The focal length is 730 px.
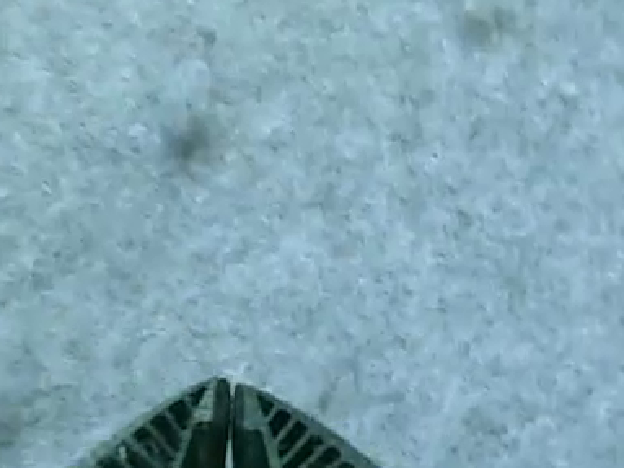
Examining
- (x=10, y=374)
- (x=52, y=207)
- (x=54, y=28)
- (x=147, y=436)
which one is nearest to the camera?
(x=147, y=436)

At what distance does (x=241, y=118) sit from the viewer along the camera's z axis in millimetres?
204

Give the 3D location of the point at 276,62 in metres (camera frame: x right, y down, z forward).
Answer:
(-0.010, -0.050, 0.214)

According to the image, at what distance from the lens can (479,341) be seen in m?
0.181

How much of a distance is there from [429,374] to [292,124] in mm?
78

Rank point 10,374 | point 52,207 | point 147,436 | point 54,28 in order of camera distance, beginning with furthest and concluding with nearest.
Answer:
point 54,28 > point 52,207 > point 10,374 > point 147,436

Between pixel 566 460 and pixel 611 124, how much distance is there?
0.331 ft

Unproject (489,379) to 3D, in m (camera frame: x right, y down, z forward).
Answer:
(0.043, 0.035, 0.177)

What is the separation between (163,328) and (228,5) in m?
0.104

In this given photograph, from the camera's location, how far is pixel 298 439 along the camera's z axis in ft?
0.373

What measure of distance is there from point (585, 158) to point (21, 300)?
0.156 meters

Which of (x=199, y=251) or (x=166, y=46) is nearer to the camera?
(x=199, y=251)

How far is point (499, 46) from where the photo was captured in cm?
22.8

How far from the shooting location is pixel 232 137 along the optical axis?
0.200 metres

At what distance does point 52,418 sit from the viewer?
159 millimetres

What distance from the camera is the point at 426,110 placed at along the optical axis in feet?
0.699

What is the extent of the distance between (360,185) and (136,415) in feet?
0.274

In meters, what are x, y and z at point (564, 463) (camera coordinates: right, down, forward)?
(0.058, 0.053, 0.170)

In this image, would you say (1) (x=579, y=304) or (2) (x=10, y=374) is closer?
(2) (x=10, y=374)

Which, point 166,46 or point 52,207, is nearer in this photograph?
point 52,207

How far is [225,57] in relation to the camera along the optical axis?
8.37 inches

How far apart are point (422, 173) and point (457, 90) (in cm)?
3.2

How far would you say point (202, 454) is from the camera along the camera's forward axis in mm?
114
